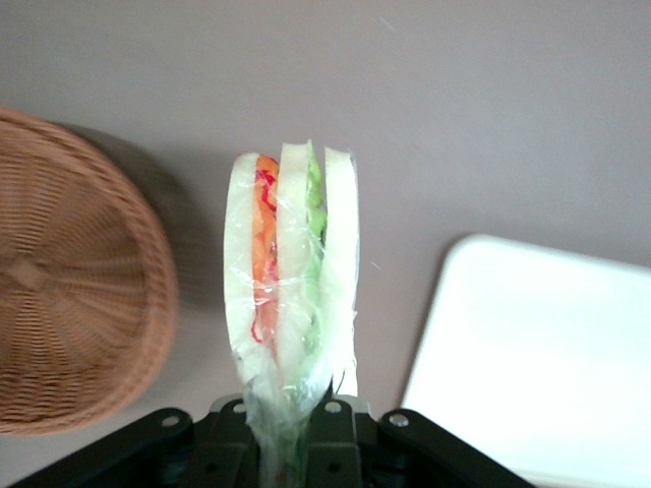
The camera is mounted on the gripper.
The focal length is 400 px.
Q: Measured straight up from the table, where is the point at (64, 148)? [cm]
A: About 5.4cm.
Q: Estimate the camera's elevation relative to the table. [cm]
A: About 37.2cm.
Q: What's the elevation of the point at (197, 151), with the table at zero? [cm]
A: About 0.0cm.
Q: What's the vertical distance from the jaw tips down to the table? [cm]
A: About 22.6cm.
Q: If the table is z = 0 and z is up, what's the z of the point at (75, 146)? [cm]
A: About 5.4cm.
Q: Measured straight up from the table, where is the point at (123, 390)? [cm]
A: About 4.9cm.
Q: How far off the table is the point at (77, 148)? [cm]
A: About 5.3cm.
